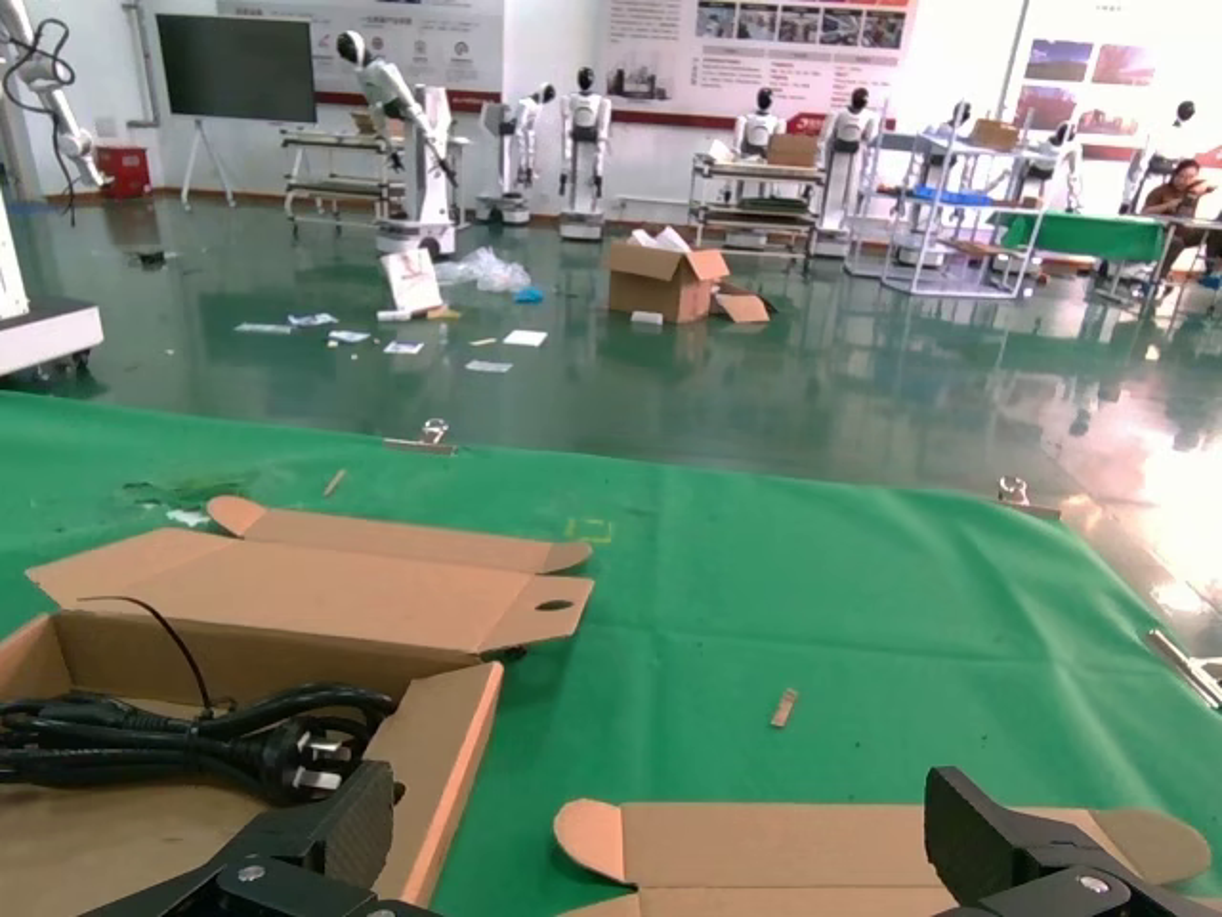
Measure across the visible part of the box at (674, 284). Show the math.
Physical size ≈ 56.0 cm
Edges: (610, 279), (711, 288)
Apparent size = sqrt((711 - 610)^2 + (288 - 279)^2) = 101 px
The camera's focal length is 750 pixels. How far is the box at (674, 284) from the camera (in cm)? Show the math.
Depth = focal length * physical size / apparent size = 750 * 56.0 / 101 = 415.8 cm
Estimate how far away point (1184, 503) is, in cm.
246.2
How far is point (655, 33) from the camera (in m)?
5.287
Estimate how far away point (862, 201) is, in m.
5.217
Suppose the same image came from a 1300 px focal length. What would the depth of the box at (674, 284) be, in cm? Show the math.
Depth = focal length * physical size / apparent size = 1300 * 56.0 / 101 = 720.8 cm
